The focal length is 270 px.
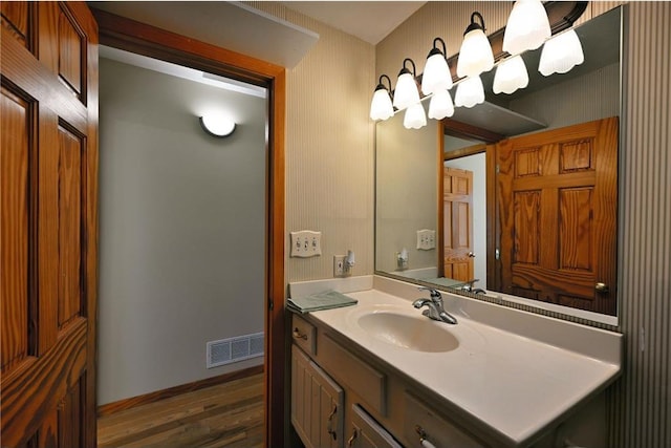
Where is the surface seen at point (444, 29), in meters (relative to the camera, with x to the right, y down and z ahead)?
(0.49, -0.87, 1.21)

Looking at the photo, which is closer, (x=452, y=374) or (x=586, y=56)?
(x=452, y=374)

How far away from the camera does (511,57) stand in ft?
3.22

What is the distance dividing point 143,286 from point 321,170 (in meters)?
1.45

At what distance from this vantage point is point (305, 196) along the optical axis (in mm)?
1389

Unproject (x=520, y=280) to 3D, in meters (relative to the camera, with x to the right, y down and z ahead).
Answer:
(0.68, 0.21, 1.00)

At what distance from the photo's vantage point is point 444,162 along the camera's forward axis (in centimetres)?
132

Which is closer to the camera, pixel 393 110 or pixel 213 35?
pixel 213 35

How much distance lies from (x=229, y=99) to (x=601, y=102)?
2174mm

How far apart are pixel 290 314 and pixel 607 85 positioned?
1433mm

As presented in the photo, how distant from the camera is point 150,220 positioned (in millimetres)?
1841

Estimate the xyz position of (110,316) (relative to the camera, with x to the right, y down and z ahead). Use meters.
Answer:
(-1.42, 0.58, 1.72)

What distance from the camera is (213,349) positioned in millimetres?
2033

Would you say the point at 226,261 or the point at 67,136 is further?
the point at 226,261

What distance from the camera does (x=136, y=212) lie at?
180cm

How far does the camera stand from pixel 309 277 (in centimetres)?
141

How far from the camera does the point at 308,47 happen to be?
1.16 metres

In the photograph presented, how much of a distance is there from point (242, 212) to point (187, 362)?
1.15 meters

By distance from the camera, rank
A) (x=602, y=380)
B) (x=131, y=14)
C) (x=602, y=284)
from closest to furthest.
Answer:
(x=602, y=380) → (x=602, y=284) → (x=131, y=14)

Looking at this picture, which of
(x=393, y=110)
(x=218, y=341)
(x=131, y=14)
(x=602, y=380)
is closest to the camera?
(x=602, y=380)

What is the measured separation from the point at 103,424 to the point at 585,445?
2338mm

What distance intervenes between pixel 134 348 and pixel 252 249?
983 millimetres

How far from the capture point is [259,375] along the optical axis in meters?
2.16
